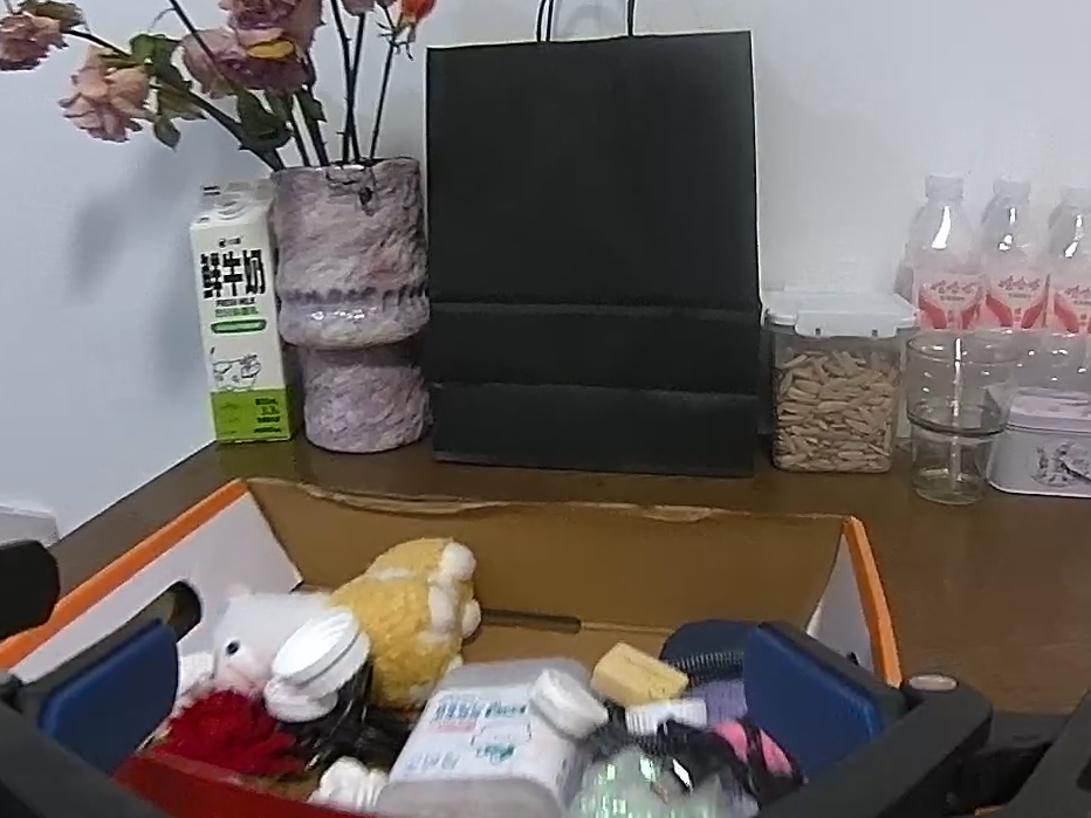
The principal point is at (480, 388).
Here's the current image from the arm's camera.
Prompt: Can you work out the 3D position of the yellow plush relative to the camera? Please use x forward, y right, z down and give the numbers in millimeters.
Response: (368, -22, 77)

